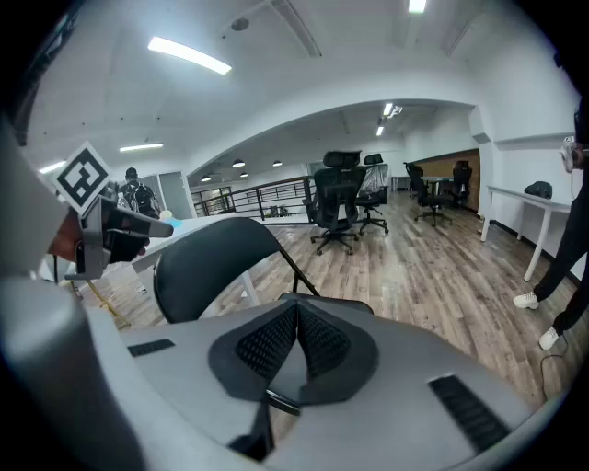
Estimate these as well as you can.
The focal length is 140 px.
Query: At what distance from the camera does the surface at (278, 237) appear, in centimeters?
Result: Approximately 253.6 cm
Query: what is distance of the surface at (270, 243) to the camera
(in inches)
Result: Approximately 21.2 in
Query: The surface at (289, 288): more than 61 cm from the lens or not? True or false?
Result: True
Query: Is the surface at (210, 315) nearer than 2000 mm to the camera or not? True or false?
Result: True
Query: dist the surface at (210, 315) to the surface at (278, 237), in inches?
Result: Approximately 67.6 in
